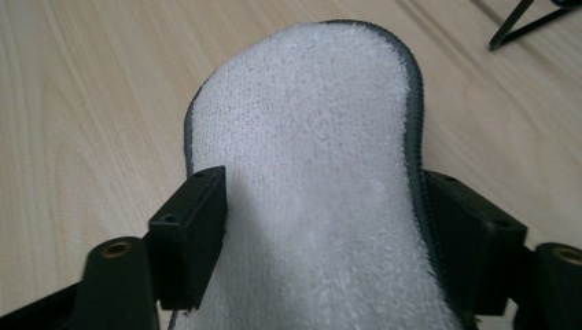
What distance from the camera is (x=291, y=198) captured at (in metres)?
0.091

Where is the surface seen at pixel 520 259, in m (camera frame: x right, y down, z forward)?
(0.048, 0.020, 0.062)

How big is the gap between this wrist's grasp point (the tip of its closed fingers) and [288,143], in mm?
22

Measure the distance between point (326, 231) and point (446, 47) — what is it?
12.3 cm

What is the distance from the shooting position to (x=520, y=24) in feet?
0.500

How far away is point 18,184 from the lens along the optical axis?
132 millimetres

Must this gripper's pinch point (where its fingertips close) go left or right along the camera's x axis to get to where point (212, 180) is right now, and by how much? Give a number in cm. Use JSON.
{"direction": "left", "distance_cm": 3.1}

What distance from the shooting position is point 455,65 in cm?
14.5

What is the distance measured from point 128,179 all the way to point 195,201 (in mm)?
76

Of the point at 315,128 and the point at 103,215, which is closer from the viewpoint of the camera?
the point at 315,128

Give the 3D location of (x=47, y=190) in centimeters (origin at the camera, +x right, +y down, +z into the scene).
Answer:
(-10.7, 1.1, 13.0)

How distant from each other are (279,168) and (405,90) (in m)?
0.048

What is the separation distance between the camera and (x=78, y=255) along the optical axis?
0.390ft

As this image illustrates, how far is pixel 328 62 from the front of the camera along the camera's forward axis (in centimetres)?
10.6

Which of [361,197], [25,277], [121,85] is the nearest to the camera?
[361,197]

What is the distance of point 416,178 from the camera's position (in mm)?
88

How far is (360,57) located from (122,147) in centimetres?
11.1

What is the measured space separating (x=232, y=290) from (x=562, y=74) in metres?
0.174

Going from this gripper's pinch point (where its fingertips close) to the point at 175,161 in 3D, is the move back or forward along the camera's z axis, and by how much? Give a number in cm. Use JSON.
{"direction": "forward", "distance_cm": 2.0}

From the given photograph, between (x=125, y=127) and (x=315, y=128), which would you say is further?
(x=125, y=127)

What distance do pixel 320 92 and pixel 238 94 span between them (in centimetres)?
3.2

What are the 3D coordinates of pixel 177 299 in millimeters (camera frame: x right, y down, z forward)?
(-25, 30, 67)

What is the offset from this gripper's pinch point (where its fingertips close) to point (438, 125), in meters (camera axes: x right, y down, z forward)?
(0.058, -0.024, 0.021)

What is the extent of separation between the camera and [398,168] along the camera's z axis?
89 millimetres

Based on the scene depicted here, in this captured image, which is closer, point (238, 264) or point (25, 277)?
point (238, 264)

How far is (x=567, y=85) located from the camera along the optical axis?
0.138 m

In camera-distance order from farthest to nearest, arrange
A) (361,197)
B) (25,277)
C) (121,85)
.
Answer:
(121,85) > (25,277) > (361,197)
